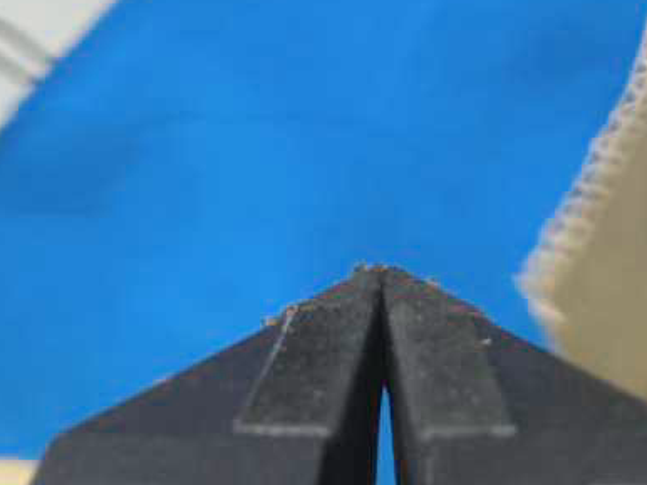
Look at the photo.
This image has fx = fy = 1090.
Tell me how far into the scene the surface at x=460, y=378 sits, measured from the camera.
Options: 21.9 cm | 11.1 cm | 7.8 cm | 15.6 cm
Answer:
11.1 cm
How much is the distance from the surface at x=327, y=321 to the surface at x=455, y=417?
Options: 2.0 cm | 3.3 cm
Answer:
3.3 cm
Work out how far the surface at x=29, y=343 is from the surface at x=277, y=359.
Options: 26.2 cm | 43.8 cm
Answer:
26.2 cm
